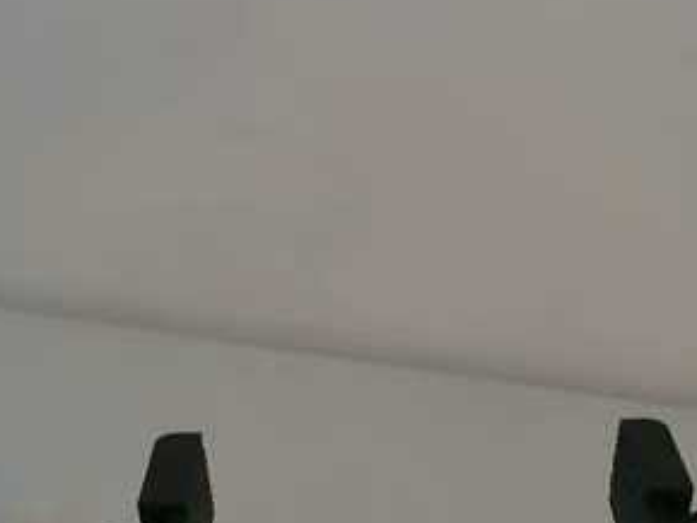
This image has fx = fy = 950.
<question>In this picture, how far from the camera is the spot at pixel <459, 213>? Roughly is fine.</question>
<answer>Close to 43 cm.</answer>
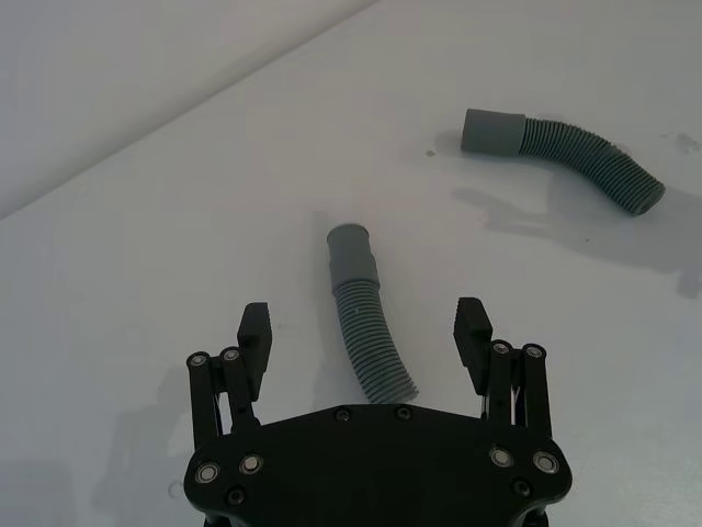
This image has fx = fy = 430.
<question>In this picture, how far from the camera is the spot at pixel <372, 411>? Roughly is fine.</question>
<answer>Close to 11 cm.</answer>
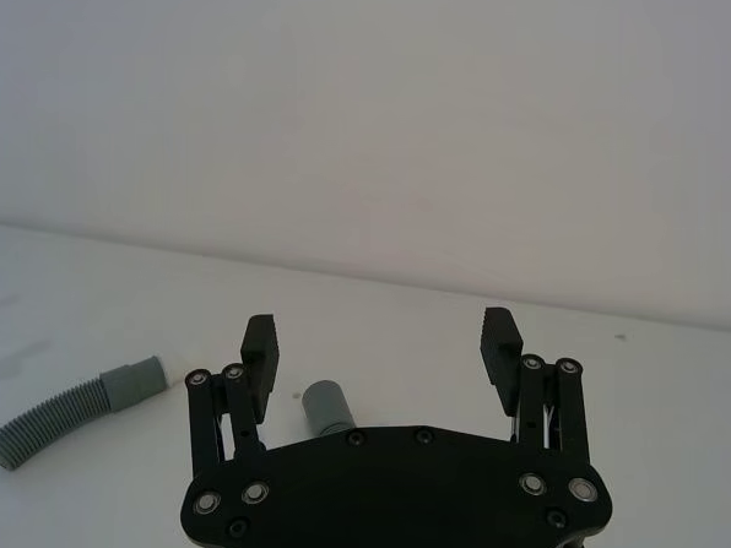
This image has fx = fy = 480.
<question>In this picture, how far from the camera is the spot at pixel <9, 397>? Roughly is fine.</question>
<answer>Close to 34 cm.</answer>
